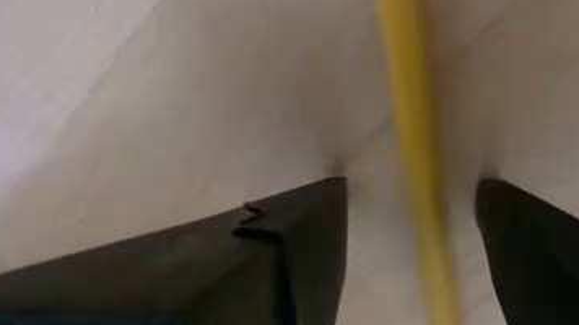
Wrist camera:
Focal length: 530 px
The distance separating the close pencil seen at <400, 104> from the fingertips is 2.4 cm.
